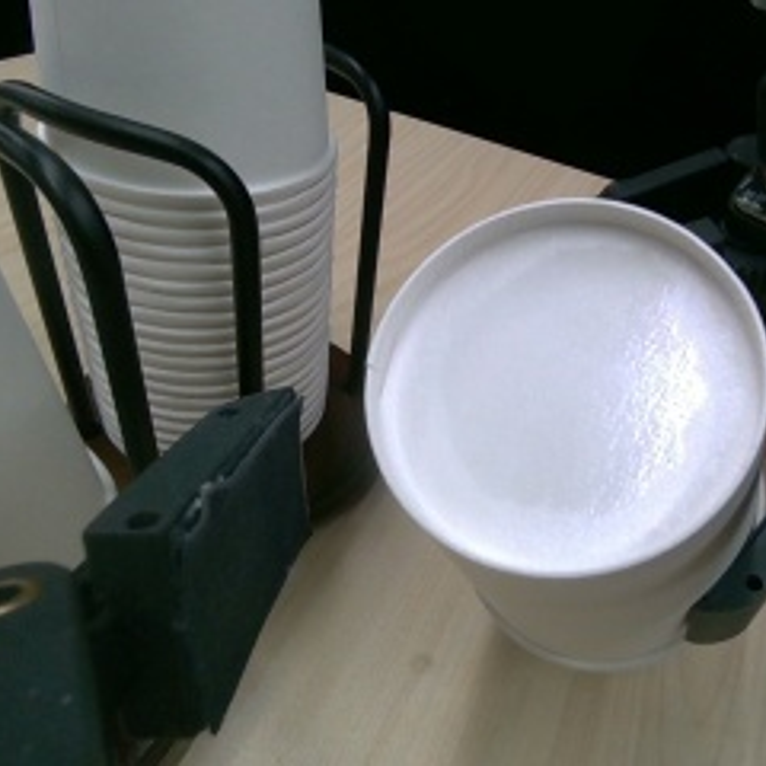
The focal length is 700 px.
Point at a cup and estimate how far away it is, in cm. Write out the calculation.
Location: (569, 375)
Endpoints: (440, 543), (746, 291)
Size in the image = √((746 - 440)² + (543 - 291)²) = 396 px
Actual size ≈ 5.0 cm
Distance from the camera = focal length · actual size / size in the image = 700 · 5.0 / 396 = 8.8 cm
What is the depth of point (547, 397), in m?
0.10
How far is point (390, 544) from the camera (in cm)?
23.0
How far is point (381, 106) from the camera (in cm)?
20.1
